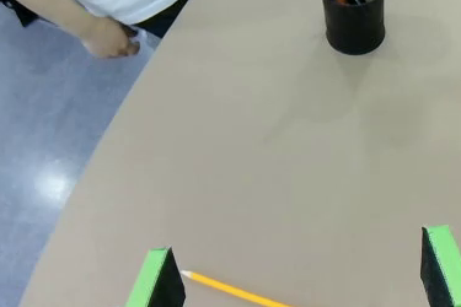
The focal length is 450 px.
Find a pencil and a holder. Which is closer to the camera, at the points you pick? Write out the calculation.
Pencil: at (256, 299), depth: about 46.0 cm
Holder: at (355, 10), depth: about 51.2 cm
Comparison: 46.0 < 51.2
Closer to the camera: pencil
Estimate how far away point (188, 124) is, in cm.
58.4
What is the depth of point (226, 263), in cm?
49.1
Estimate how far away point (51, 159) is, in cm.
174.7
